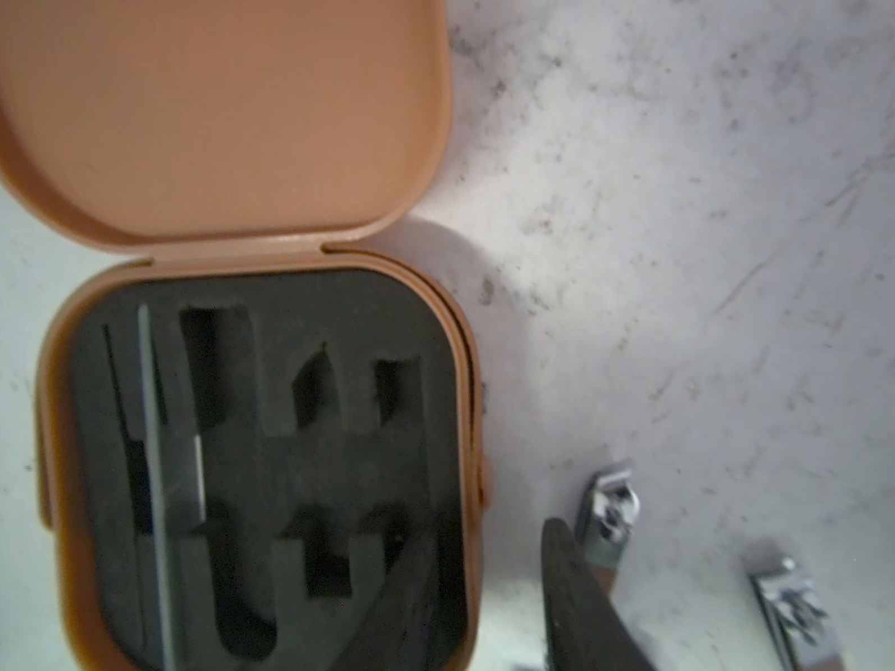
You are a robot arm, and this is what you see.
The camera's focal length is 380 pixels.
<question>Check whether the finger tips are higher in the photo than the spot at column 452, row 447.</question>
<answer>No.</answer>
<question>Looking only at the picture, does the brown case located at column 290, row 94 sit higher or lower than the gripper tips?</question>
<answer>Higher.</answer>
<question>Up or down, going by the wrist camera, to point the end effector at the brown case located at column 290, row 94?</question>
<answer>Up.</answer>
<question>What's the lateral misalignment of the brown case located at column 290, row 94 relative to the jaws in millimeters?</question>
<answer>Left: 44 mm.</answer>
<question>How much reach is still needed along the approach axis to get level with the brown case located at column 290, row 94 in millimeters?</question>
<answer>Approximately 32 mm.</answer>
